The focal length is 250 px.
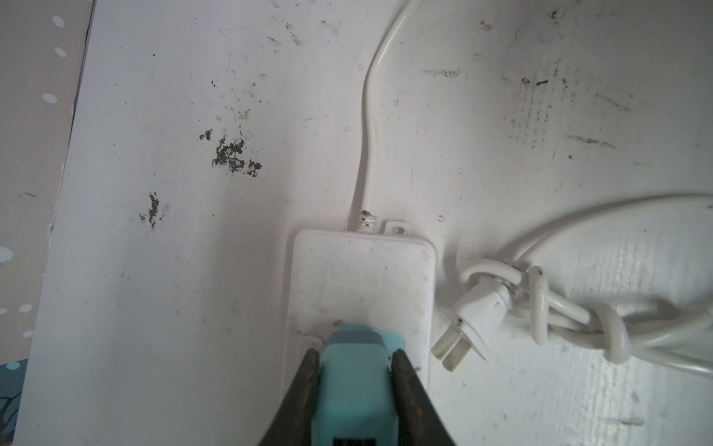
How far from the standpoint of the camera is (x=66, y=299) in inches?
9.72

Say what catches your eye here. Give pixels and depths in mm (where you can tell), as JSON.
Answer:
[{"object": "white power strip", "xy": [362, 278], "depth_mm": 128}, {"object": "table", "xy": [193, 270], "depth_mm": 201}, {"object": "loose white plug", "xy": [469, 324], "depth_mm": 114}, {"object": "teal plug", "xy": [355, 389], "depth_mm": 78}, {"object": "knotted cable", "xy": [578, 312]}]

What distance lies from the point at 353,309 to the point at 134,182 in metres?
0.237

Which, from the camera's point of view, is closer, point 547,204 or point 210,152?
point 547,204

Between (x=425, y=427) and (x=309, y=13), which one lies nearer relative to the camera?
(x=425, y=427)

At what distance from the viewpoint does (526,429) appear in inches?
5.04

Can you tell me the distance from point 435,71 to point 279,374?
0.696 feet

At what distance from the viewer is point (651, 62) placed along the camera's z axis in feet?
0.407

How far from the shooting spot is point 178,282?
205 mm

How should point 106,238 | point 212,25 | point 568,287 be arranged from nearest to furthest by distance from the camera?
point 568,287 → point 212,25 → point 106,238

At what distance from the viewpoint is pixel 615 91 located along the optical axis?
0.127m

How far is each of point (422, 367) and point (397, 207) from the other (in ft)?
0.267

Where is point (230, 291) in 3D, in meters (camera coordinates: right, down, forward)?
(-0.094, 0.052, 0.189)

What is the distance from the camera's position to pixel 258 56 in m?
0.197

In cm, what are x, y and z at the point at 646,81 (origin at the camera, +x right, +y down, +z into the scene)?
(14.5, -6.3, 12.4)

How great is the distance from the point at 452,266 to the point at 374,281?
0.164 feet

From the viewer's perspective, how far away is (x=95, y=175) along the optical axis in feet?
0.810

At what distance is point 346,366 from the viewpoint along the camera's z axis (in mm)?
87
